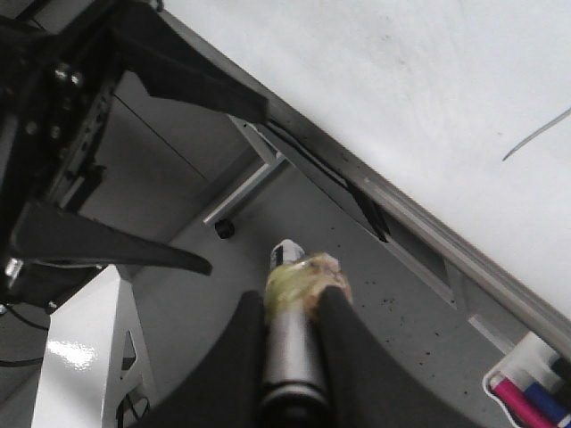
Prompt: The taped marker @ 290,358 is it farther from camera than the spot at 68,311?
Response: Nope

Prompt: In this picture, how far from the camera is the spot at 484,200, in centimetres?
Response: About 25.2 cm

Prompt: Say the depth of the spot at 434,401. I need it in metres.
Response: About 0.065 m

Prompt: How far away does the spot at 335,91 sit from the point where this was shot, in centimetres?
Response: About 33.0 cm

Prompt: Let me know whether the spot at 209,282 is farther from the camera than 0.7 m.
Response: Yep

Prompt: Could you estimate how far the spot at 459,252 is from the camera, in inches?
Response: About 10.7 in

